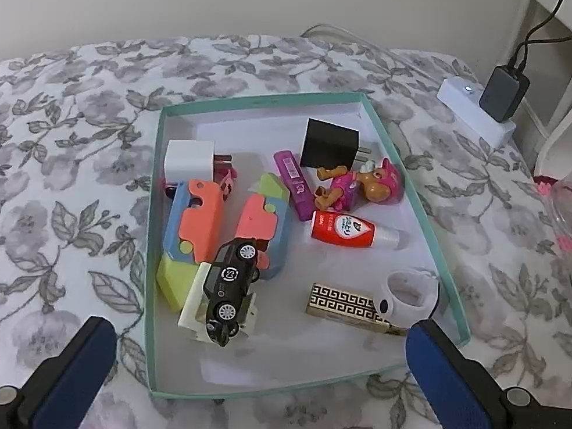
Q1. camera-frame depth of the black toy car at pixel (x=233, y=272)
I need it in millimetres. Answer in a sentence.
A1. Seen from the camera, the black toy car at pixel (x=233, y=272) lies at a depth of 224 millimetres.

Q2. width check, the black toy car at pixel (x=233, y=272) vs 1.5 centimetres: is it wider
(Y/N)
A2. Y.

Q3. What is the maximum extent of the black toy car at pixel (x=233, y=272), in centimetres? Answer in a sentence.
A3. The span of the black toy car at pixel (x=233, y=272) along its longest direction is 6.9 centimetres.

